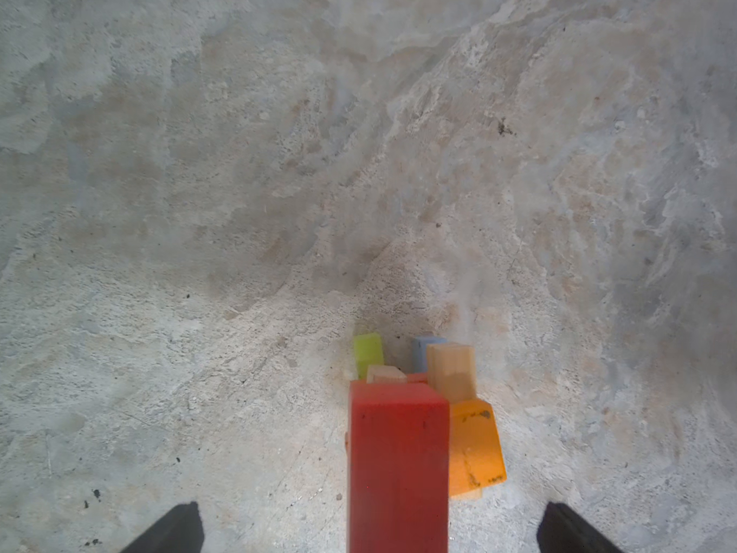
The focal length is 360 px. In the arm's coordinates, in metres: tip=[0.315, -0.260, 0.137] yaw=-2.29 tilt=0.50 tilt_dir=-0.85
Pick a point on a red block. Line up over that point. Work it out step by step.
Red block: at (397, 416)
Going straight down, the gripper lands at: (365, 504)
Offset right in the picture ≈ 0.009 m
Offset up in the picture ≈ 0.024 m
Picture right, in the arm's axes = (cos(yaw), sin(yaw)) = (cos(-2.29), sin(-2.29)) = (-0.659, -0.752)
Picture up, in the arm's axes = (-sin(yaw), cos(yaw)) = (0.752, -0.659)
Move = offset right * picture right + offset up * picture up = 0.009 * (-0.659, -0.752) + 0.024 * (0.752, -0.659) = (0.012, -0.023) m
New position = tip + move = (0.315, -0.260) + (0.012, -0.023) = (0.327, -0.283) m
Length of the move = sqrt(0.012^2 + (-0.023)^2) = 0.026 m
Lined up before moving (within 0.02 m)? 0.026 >= 0.02, so no
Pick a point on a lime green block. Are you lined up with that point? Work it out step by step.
Lime green block: at (368, 354)
Going straight down, the gripper lands at: (365, 504)
Offset right in the picture ≈ 0.007 m
Offset up in the picture ≈ 0.034 m
Picture right, in the arm's axes = (cos(yaw), sin(yaw)) = (cos(-2.29), sin(-2.29)) = (-0.659, -0.752)
Picture up, in the arm's axes = (-sin(yaw), cos(yaw)) = (0.752, -0.659)
Move = offset right * picture right + offset up * picture up = 0.007 * (-0.659, -0.752) + 0.034 * (0.752, -0.659) = (0.021, -0.028) m
New position = tip + move = (0.315, -0.260) + (0.021, -0.028) = (0.336, -0.288) m
Length of the move = sqrt(0.021^2 + (-0.028)^2) = 0.035 m
Lined up (within 0.02 m)? 0.035 >= 0.02, so no
